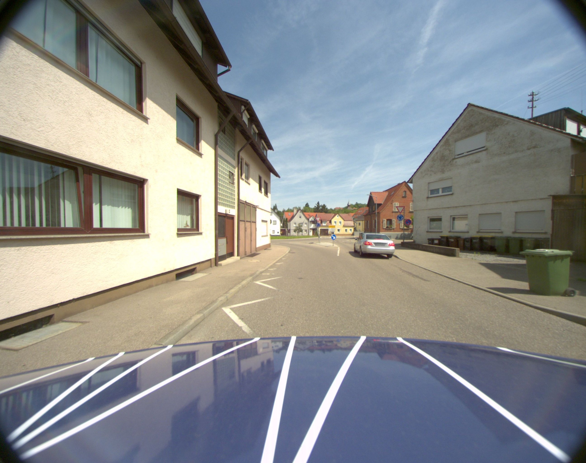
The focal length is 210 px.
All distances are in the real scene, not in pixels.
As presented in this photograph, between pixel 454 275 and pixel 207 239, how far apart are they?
386 inches

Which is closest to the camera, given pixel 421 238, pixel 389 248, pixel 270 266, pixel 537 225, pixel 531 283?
pixel 531 283

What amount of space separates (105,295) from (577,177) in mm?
20147

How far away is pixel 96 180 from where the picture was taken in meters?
3.93

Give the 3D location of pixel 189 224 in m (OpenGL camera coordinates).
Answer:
(-3.71, 0.32, -7.29)

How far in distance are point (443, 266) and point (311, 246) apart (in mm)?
17303

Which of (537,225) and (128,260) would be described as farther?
(537,225)

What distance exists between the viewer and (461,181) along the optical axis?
15777 millimetres

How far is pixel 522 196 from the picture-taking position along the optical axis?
12.6m

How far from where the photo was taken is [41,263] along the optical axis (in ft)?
10.1

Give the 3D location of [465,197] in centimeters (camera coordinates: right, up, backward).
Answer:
(1290, 276, -1548)

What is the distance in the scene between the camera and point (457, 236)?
16095 mm

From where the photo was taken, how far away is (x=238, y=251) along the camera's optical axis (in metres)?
10.6

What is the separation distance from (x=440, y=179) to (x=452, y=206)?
2.58m

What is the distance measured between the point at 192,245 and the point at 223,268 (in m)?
2.15

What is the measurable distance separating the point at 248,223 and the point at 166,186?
22.5ft

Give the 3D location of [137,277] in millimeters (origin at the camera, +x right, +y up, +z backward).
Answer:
(-3589, -992, -4701)

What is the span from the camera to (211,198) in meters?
8.00

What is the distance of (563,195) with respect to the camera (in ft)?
36.6

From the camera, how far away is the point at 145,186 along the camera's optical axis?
4925 millimetres

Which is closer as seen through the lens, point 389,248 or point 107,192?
point 107,192

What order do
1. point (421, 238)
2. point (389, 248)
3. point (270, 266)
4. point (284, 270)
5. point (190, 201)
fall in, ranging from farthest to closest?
1. point (421, 238)
2. point (389, 248)
3. point (270, 266)
4. point (284, 270)
5. point (190, 201)

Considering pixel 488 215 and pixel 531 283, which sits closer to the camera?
pixel 531 283
